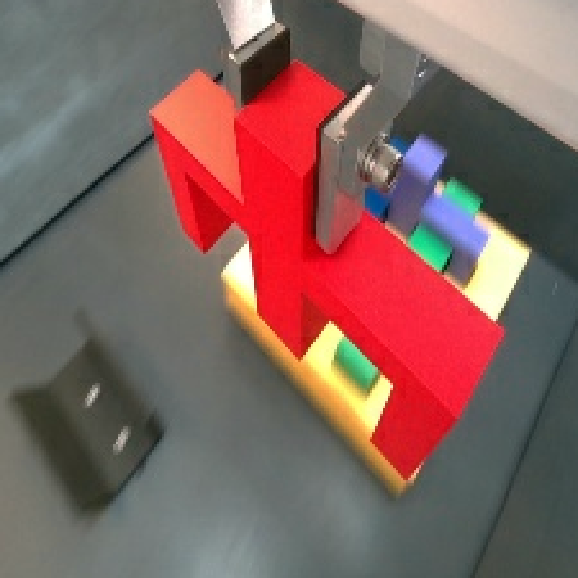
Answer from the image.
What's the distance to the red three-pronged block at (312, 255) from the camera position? Roughly 6.0 inches
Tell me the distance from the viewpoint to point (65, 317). Roughly 17.5 inches
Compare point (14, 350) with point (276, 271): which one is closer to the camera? Point (276, 271)
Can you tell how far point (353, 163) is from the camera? Roughly 4.6 inches
